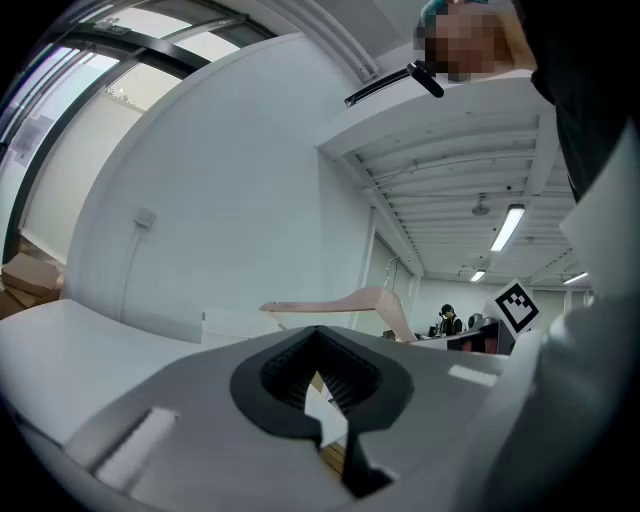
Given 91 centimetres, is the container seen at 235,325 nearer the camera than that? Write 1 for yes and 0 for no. 1
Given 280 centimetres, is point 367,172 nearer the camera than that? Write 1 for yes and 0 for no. 1
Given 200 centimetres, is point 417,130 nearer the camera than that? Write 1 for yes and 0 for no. 1
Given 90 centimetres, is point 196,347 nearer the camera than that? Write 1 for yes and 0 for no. 1
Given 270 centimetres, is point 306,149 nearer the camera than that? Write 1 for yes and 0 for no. 1
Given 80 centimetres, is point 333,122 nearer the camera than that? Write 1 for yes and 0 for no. 0
